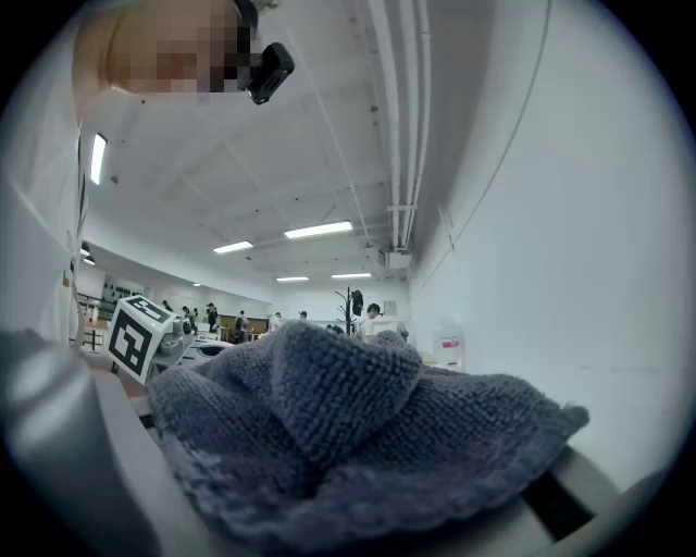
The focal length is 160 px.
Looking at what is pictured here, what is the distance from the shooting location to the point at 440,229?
199.4 cm

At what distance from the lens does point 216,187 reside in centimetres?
244.2

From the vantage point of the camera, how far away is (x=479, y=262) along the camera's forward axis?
1140 mm

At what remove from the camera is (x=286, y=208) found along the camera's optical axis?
315.9 centimetres

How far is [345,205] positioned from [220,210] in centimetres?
282.4

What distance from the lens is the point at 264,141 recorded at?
1828 mm

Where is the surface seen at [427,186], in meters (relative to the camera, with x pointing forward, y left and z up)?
(2.209, -1.240, 1.449)

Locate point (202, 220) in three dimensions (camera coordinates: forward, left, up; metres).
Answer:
(3.217, 3.625, 1.502)

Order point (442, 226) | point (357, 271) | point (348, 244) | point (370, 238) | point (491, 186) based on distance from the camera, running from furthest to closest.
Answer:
point (357, 271), point (348, 244), point (370, 238), point (442, 226), point (491, 186)

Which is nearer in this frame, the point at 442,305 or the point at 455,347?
the point at 455,347

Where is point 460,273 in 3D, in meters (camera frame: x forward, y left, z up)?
(1.531, -1.179, 0.069)

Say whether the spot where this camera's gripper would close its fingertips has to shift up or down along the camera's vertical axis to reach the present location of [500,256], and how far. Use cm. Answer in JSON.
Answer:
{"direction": "up", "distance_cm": 21.0}

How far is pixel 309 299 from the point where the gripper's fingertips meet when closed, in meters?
5.719

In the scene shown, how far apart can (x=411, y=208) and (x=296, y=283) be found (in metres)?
4.801

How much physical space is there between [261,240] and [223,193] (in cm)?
176.5

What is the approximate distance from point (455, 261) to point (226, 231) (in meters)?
5.006

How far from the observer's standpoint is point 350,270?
17.446 ft

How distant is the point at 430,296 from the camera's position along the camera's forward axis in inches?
109.94

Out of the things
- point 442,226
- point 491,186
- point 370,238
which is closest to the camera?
point 491,186

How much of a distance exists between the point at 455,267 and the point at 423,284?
1.688 meters

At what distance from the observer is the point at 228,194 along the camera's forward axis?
2649 mm

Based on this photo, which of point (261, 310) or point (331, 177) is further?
point (261, 310)

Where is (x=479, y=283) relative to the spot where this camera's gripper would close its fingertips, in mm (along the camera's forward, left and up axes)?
(1054, -1096, 27)

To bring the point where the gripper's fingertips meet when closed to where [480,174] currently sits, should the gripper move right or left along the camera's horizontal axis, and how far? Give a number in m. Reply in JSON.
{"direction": "right", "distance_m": 0.995}

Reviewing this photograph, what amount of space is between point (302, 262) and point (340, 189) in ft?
10.479

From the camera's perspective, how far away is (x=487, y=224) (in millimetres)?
951
